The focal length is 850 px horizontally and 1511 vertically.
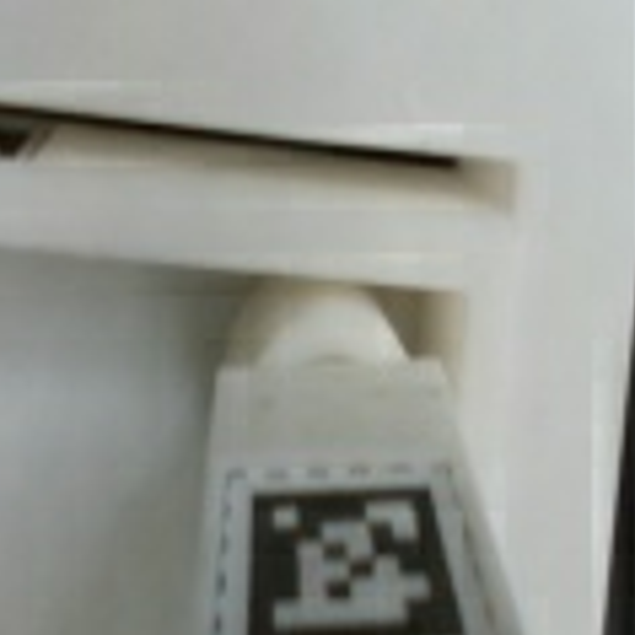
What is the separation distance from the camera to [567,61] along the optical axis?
12.5 centimetres

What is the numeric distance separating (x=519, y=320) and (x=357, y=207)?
0.088ft

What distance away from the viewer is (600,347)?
0.429 ft

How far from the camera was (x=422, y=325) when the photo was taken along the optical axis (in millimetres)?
132

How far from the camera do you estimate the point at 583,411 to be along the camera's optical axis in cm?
13.2

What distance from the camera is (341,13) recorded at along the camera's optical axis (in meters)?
0.12

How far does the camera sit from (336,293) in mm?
116

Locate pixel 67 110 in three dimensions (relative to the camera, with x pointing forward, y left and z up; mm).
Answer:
(116, 34, 16)

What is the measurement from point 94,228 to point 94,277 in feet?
0.09

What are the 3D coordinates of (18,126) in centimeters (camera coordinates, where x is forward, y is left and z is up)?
(12.0, 4.2, 1.5)

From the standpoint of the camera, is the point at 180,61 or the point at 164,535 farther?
the point at 164,535

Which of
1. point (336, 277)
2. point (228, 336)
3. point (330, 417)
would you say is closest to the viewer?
point (330, 417)

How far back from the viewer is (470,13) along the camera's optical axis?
12.2 cm

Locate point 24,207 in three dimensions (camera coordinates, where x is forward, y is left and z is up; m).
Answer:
(0.117, 0.040, 0.008)

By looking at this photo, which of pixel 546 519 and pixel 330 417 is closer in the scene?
pixel 330 417

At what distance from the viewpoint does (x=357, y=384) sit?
11.0 centimetres

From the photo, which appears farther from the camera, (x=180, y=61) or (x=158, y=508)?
(x=158, y=508)

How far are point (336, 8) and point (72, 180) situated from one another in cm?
3.9

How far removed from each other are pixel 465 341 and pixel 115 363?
2.40 inches

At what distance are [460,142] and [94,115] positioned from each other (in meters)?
0.05

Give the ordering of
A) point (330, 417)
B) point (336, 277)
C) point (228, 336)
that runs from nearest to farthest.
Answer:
1. point (330, 417)
2. point (336, 277)
3. point (228, 336)

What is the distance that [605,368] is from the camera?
13.1 cm

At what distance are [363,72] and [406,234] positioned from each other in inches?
0.57
